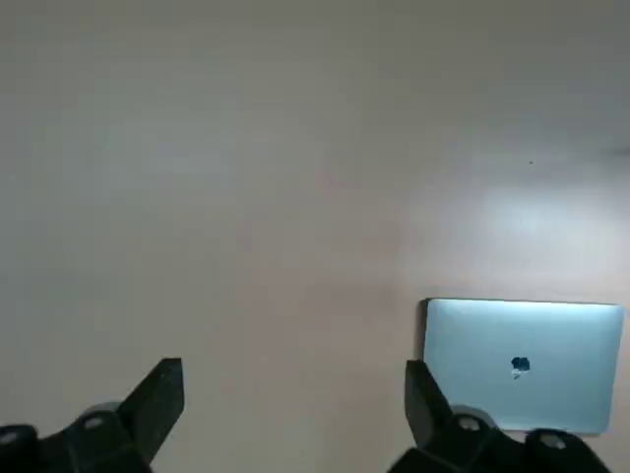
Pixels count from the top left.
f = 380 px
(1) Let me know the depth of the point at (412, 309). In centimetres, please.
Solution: 59.4 centimetres
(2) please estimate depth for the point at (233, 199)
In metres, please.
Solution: 0.578 metres
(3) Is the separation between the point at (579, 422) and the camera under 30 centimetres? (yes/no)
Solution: no
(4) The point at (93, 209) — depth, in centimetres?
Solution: 58.3 centimetres
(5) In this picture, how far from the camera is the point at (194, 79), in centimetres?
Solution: 55.8 centimetres
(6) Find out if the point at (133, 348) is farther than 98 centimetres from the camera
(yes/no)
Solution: no
